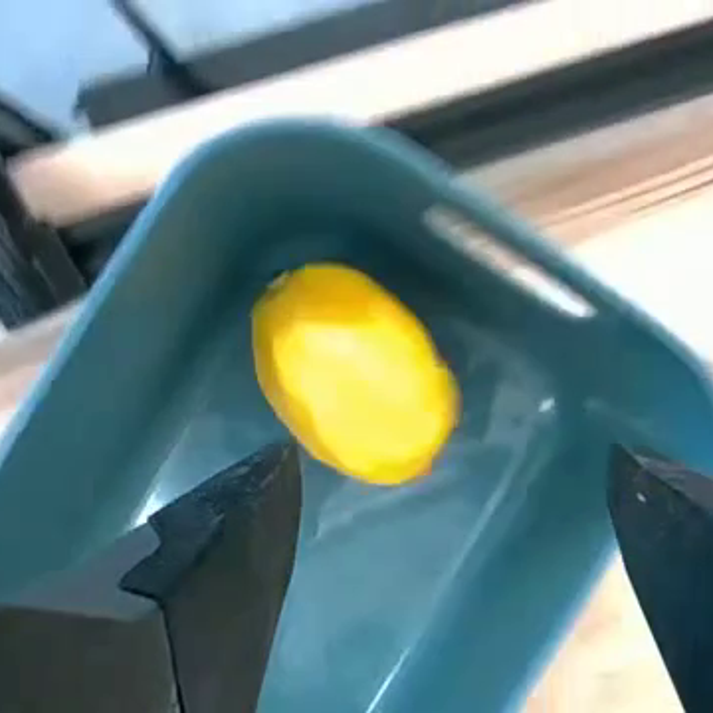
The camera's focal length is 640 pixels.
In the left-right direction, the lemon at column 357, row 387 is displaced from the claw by 0.9 in to the left.
